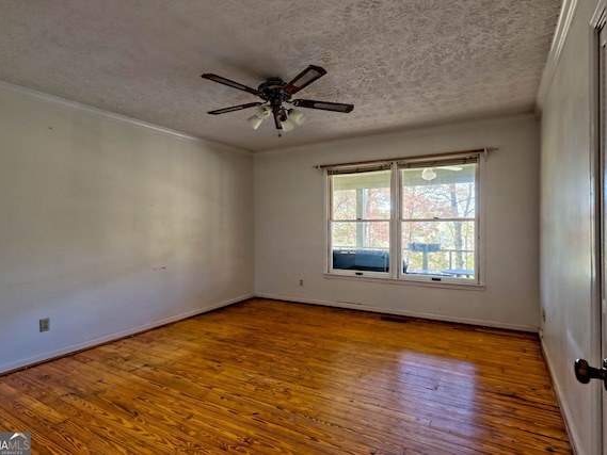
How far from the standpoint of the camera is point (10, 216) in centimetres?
289

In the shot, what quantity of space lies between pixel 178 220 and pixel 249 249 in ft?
5.05

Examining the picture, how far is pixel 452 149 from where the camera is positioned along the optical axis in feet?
13.9

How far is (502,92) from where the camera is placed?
3.19 meters

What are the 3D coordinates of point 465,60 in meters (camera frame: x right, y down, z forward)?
(1.26, -1.30, 2.55)

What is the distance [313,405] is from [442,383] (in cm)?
109

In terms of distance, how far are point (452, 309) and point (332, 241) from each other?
6.37ft

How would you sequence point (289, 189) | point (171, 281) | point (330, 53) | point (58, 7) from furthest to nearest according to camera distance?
point (289, 189)
point (171, 281)
point (330, 53)
point (58, 7)

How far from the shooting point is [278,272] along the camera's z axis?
18.4 feet

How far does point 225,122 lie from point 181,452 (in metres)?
3.35

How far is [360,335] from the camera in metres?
3.77

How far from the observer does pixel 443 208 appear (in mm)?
4349

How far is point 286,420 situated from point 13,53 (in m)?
3.22

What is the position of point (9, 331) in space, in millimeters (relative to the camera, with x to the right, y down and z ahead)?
(-2592, 921, 2894)

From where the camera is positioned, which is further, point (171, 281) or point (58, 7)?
point (171, 281)

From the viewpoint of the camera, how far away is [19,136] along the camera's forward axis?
2959 millimetres

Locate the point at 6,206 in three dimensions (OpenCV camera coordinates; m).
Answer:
(-2.59, -0.19, 2.87)

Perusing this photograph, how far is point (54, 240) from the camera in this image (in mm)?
3193

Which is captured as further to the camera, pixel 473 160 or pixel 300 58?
pixel 473 160

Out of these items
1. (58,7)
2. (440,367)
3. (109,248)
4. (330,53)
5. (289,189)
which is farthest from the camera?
(289,189)

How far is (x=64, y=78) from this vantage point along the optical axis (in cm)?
279

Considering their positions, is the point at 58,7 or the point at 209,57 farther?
the point at 209,57

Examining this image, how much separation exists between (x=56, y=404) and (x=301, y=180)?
4.02 m
